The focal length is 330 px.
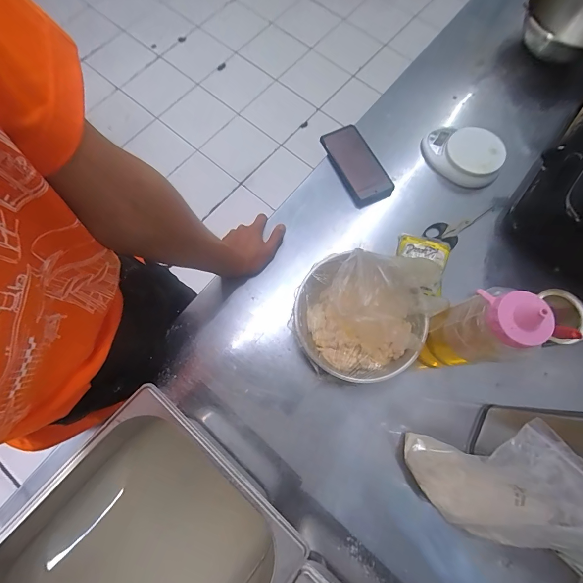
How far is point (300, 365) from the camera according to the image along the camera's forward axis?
54.0 cm

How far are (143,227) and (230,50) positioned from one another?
6.278 ft

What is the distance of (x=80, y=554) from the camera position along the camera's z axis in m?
0.399

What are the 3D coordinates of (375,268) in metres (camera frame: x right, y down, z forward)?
(0.121, -0.033, 0.469)

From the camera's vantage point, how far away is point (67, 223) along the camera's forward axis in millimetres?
265

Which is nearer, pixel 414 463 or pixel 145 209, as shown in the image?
pixel 145 209

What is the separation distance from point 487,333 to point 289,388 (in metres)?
0.302

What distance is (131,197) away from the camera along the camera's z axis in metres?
0.296

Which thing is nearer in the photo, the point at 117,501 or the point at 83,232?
the point at 83,232

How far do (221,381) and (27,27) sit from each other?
18.09 inches

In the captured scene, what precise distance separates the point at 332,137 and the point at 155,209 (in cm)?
44.3

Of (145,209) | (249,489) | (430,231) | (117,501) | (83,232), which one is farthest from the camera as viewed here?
(430,231)

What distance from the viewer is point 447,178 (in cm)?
63.2

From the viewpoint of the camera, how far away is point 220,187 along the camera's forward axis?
5.371 feet

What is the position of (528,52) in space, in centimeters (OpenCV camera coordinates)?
(47.9, -48.3, 65.9)

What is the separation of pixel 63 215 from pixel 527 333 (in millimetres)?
443

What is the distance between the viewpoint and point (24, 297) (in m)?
0.256

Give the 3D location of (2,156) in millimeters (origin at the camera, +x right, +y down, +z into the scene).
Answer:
(-185, -86, 209)

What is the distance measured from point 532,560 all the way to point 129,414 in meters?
0.644

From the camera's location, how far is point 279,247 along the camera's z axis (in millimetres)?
587

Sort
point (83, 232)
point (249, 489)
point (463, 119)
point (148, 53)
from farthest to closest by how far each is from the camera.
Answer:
1. point (148, 53)
2. point (463, 119)
3. point (249, 489)
4. point (83, 232)

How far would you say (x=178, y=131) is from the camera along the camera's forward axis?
197.9cm

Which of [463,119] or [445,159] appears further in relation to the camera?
[463,119]
